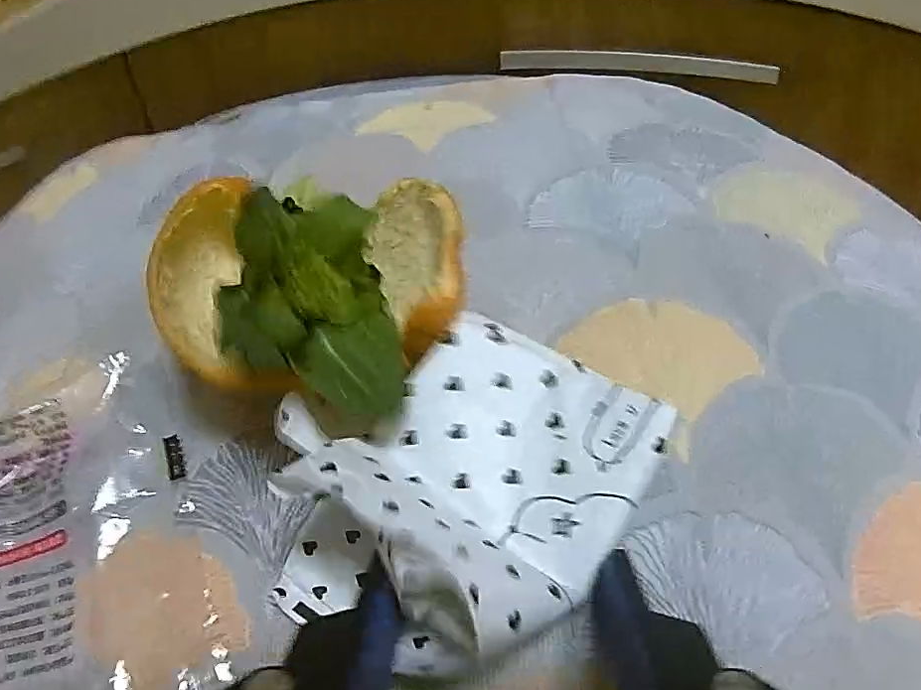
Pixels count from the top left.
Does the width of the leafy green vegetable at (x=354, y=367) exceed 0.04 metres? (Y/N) N
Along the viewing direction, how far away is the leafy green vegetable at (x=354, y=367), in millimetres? 123 millimetres
